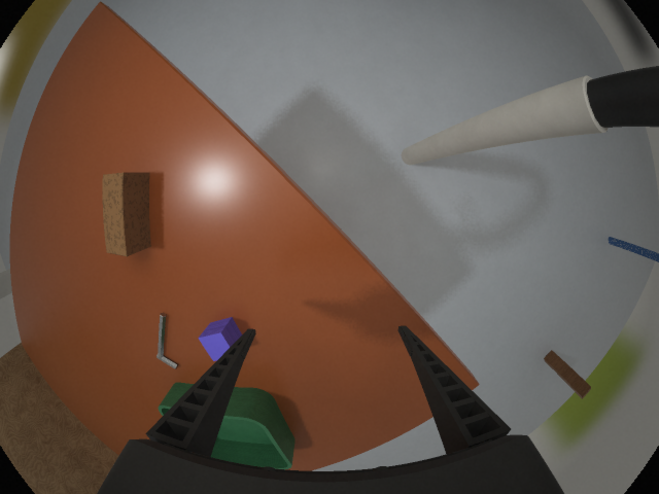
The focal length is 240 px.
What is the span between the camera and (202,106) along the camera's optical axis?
17.7 cm

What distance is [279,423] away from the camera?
250 mm

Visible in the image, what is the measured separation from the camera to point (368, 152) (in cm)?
107.3

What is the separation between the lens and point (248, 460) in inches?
10.01

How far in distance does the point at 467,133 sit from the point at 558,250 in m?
1.550

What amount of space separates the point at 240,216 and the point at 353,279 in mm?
118

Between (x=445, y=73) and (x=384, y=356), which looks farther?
(x=445, y=73)

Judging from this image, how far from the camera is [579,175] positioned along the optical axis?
3.437 feet

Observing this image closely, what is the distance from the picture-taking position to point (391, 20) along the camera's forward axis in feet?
2.849

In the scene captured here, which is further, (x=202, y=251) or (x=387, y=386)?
(x=387, y=386)

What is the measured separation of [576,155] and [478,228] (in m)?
1.192

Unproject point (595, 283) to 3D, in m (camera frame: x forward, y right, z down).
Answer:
(1.277, 2.633, 0.362)

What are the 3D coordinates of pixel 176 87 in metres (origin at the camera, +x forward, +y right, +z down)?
(0.170, -0.156, -0.162)

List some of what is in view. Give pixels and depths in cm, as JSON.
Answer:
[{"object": "cube", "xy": [219, 337], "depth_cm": 20.1}, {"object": "box", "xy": [126, 212], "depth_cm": 16.5}, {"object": "hex key", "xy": [162, 343], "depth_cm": 23.5}, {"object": "tray", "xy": [247, 434], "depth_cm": 28.3}]

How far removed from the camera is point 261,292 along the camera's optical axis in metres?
0.222

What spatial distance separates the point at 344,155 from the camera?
1077mm

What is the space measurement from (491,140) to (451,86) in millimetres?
875

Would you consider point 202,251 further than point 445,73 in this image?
No
